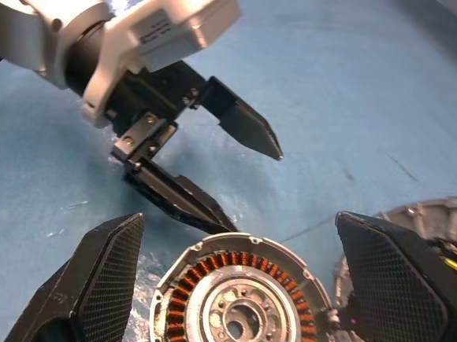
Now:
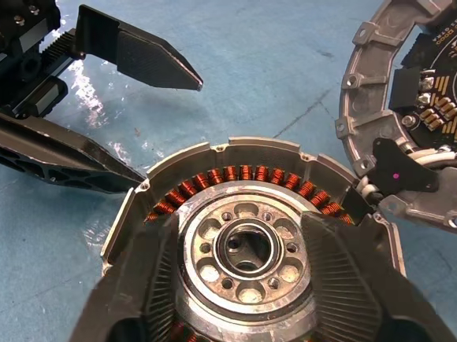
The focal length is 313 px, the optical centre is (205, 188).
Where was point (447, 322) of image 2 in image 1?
out of view
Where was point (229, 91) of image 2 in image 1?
[267, 182]
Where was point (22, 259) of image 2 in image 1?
hidden
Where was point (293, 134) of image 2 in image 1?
[301, 242]
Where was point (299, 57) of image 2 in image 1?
[327, 172]
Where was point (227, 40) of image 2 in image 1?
[278, 131]
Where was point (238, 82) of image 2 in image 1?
[275, 177]
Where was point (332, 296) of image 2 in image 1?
out of view
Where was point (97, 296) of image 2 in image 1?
on the gripper
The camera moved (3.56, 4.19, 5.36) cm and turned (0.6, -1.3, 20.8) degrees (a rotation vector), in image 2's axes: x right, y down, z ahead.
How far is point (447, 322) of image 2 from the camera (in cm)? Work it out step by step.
Match in image 1: out of view, so can't triangulate
Estimated depth ≈ 11.0 cm
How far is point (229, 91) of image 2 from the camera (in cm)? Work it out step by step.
Match in image 1: (267, 182)
Lens distortion: small
Corrected for the turn = (267, 182) rotated by (-0.6, 1.3, -20.8) degrees = (269, 162)
Shift in y = 162 - 91 = 71 px
Pixels from centre = 162 - 188 = -26 px
Depth = (focal length · move down - pixels from centre · move ahead) / shift = (313 · 4.19 - (-26) · 5.36) / 71 = (1311.47 - (-139.36)) / 71 = 1450.83 / 71 = 20.4 cm
